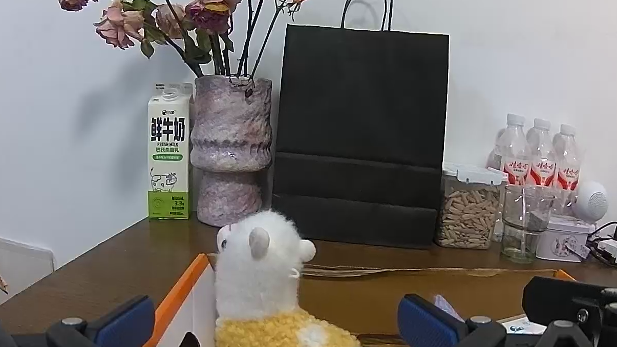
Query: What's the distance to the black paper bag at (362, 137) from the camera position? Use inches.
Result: 21.7 inches
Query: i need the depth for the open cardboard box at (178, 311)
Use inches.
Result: 9.0 inches
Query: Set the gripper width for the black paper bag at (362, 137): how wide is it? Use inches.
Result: 10.0 inches
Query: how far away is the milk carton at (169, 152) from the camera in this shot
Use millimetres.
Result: 622 millimetres
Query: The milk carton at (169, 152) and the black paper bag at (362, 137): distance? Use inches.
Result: 12.4 inches
